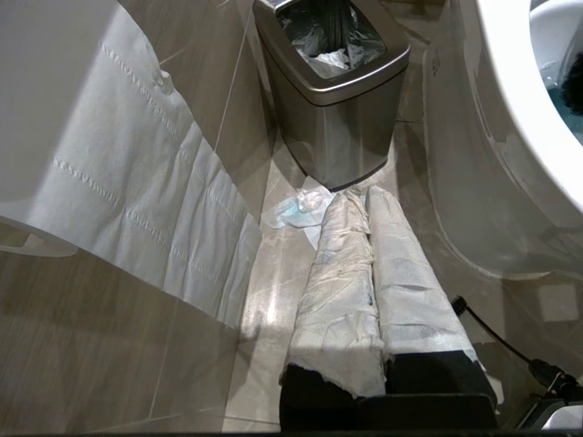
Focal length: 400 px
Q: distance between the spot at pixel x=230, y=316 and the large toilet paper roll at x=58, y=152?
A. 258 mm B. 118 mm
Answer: A
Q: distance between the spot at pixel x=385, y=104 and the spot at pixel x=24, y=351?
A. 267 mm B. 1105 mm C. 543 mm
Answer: C
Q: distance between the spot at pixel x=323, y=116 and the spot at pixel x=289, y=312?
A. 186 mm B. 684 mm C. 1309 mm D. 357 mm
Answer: D
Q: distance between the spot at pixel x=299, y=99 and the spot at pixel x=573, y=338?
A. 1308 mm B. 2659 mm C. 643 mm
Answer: C
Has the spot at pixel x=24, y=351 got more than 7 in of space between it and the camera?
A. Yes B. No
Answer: A
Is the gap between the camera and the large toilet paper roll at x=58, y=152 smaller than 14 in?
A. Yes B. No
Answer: A
